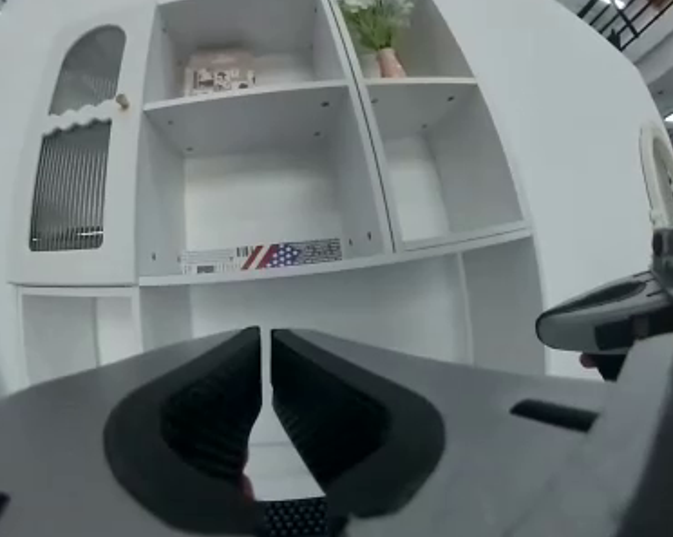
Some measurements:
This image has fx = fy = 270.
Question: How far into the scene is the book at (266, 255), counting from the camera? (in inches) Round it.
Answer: 16 inches

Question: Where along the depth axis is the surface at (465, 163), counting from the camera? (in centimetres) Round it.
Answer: 60 centimetres

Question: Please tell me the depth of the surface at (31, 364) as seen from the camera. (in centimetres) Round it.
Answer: 32 centimetres

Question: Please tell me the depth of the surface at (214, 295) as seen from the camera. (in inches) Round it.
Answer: 24 inches

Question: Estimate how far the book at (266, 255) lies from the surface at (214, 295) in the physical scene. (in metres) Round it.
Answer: 0.28 metres

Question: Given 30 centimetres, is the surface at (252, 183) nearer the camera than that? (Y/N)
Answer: N

